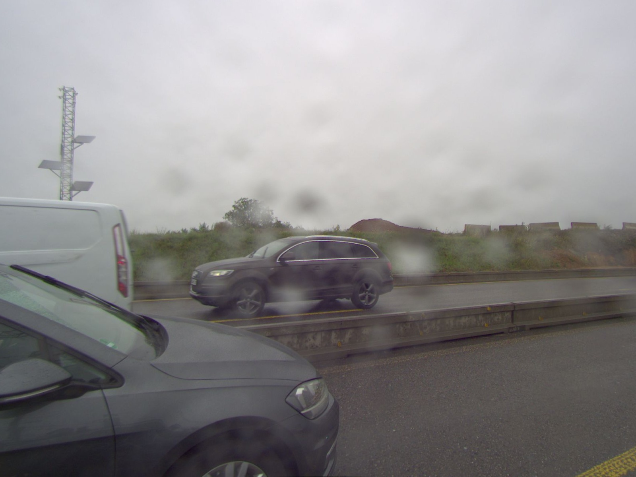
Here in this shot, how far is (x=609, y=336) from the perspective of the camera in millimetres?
7464

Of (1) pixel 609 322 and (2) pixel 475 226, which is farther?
(2) pixel 475 226

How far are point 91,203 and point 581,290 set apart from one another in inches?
349

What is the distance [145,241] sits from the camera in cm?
493

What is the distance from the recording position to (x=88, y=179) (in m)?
4.62

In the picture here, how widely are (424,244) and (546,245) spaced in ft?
44.8

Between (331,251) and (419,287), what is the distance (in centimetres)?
440

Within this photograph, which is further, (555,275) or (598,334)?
(555,275)

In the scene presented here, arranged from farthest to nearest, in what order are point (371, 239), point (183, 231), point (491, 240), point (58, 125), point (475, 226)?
point (475, 226), point (491, 240), point (371, 239), point (183, 231), point (58, 125)

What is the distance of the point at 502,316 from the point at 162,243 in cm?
580

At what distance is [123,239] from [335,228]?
70.8ft

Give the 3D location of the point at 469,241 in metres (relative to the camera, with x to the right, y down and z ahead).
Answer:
(11.65, 0.18, 29.87)

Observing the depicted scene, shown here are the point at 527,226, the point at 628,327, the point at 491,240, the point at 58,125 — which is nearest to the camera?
the point at 58,125

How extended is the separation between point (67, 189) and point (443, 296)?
382 inches

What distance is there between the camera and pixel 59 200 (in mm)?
4562

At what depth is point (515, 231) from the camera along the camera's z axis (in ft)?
119

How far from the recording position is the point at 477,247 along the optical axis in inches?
1143

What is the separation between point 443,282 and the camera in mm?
15117

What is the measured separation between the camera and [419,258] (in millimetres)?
25009

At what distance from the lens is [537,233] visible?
37075 millimetres

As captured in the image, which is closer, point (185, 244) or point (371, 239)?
point (185, 244)

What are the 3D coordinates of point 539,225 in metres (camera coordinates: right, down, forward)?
(23.11, -1.28, 40.48)

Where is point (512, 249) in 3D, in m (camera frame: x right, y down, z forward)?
(15.16, 0.81, 30.29)
